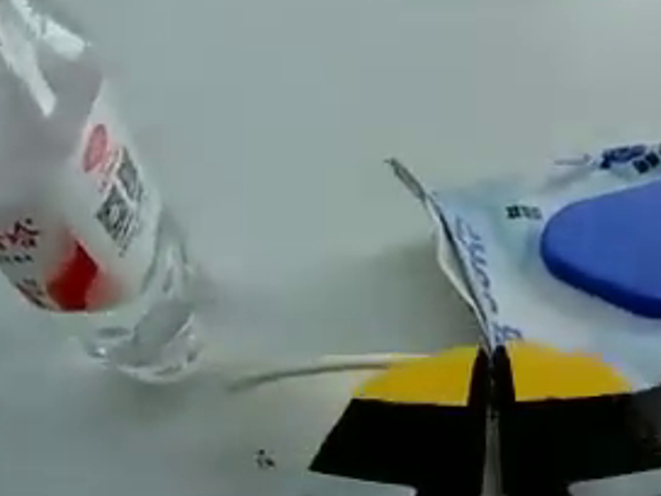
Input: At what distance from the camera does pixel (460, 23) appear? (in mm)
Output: approx. 304 millimeters
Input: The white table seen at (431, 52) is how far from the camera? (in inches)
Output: approx. 11.4 inches
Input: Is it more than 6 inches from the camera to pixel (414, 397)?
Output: no
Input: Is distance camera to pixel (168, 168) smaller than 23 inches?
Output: yes
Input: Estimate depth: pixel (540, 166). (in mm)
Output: approx. 212 millimeters
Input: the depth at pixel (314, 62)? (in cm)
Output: approx. 29.8 centimeters
